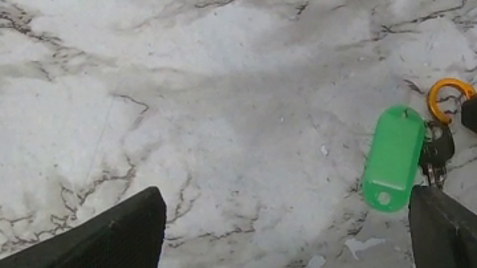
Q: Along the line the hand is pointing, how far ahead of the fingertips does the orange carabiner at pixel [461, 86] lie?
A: 9.2cm more.
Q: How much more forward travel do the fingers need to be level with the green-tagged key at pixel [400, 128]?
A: Estimated 6.9cm.
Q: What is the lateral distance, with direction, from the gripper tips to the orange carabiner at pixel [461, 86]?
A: 7.8cm to the right to line up with the orange carabiner at pixel [461, 86].
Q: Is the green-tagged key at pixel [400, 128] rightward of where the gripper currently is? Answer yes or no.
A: yes
